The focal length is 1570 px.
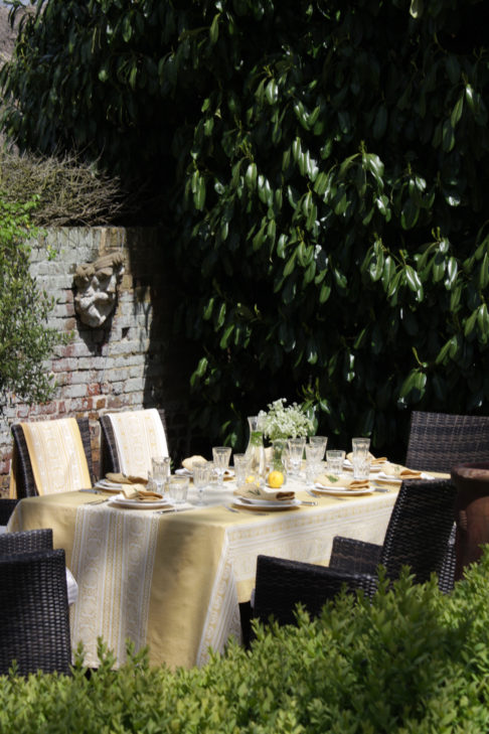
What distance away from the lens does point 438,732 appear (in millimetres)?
2429

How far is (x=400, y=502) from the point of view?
5.22 metres

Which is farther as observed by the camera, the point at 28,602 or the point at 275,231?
the point at 275,231

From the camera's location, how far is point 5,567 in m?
4.52

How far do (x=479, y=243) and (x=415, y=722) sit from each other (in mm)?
6855

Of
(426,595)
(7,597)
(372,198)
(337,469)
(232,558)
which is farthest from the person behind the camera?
(372,198)

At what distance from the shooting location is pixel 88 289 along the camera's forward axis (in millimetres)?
10469

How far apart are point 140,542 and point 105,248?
5253 mm

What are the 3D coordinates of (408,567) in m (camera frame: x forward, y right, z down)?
(3.34, 0.35, 0.42)

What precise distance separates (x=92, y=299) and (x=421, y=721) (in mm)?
8079

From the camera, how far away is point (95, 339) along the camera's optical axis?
1071 cm

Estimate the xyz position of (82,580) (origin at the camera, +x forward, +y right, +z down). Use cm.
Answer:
(603, -62, 82)

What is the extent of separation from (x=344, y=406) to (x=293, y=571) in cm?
489

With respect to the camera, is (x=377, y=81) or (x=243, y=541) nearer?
(x=243, y=541)

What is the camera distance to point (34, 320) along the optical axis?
962cm

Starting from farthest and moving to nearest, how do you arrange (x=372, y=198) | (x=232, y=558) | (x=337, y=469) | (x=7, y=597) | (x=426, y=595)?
1. (x=372, y=198)
2. (x=337, y=469)
3. (x=232, y=558)
4. (x=7, y=597)
5. (x=426, y=595)

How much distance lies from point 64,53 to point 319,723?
9294 millimetres

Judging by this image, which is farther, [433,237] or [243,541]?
[433,237]

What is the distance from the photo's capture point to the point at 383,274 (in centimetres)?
920

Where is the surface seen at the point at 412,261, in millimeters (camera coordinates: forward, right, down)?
(9324, 992, -625)

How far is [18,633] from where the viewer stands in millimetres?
4604

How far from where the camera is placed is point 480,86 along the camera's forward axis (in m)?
8.72

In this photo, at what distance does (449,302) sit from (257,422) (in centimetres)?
252
